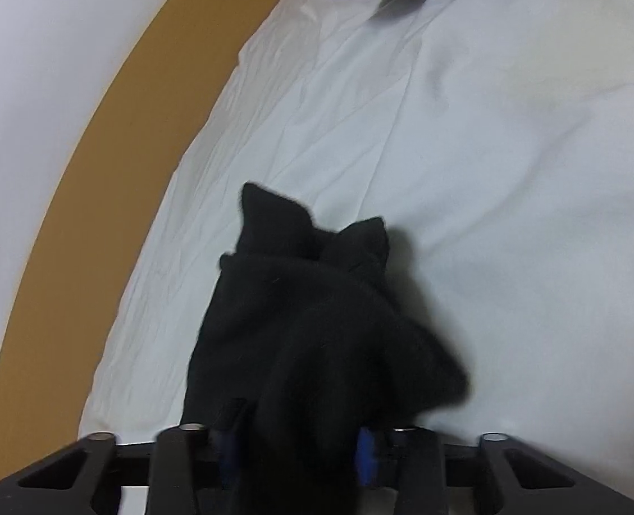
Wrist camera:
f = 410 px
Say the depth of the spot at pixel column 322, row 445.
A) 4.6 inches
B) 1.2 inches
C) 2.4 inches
A
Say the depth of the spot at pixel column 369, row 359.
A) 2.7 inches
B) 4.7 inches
B
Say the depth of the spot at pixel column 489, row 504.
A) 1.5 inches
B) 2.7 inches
B
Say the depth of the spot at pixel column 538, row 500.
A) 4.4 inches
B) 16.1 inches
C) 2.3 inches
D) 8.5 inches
C
